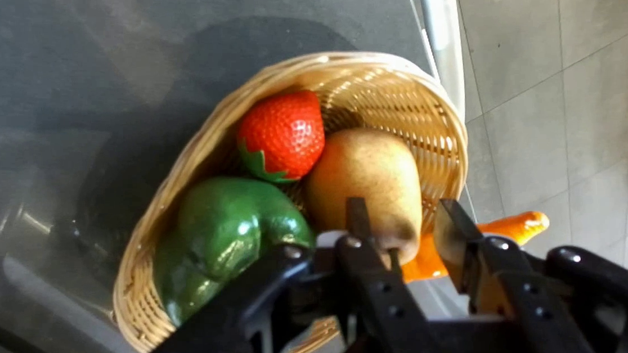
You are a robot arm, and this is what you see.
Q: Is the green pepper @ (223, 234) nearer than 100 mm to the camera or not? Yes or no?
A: no
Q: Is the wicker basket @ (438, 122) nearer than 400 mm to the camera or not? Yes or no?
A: yes
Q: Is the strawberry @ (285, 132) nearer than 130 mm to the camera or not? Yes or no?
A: no
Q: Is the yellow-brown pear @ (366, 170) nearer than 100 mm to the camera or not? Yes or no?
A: no
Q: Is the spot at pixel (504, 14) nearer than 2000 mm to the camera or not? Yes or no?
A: yes
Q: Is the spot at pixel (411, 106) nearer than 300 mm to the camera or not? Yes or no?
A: yes
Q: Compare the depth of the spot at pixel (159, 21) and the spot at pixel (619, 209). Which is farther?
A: spot at pixel (619, 209)
